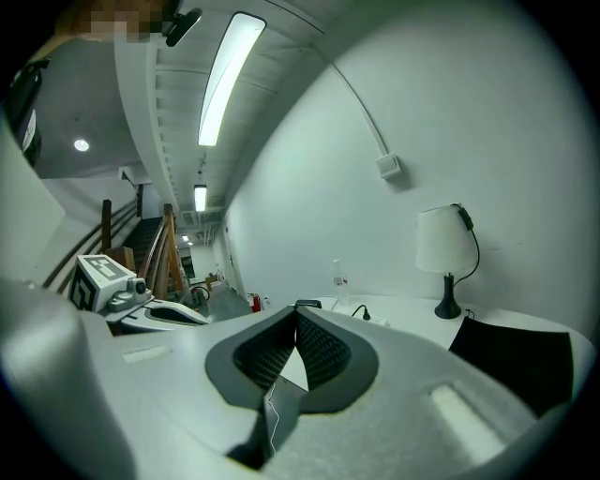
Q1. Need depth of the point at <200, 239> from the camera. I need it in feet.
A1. 14.7

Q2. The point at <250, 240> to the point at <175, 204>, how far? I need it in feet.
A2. 6.8

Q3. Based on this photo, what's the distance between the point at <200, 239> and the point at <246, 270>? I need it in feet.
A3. 10.8

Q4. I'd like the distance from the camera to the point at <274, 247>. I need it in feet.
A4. 4.8

